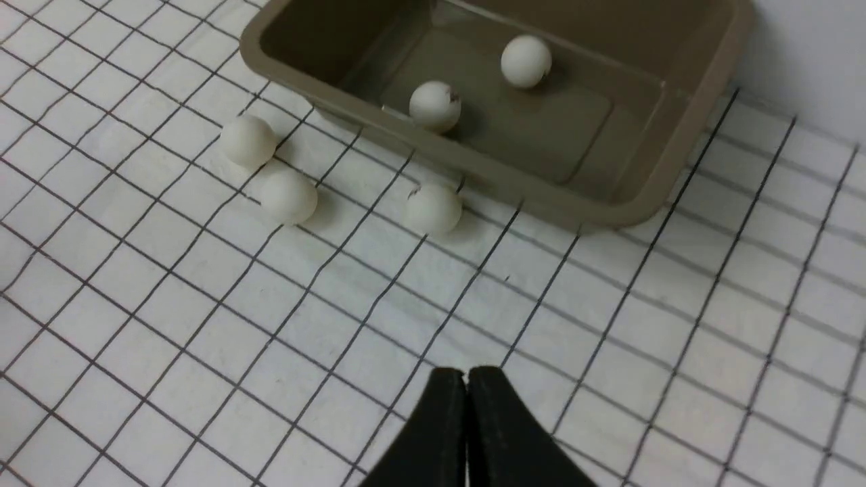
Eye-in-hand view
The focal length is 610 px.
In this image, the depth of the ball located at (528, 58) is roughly 45.9 centimetres.
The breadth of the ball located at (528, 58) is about 3.8 centimetres.
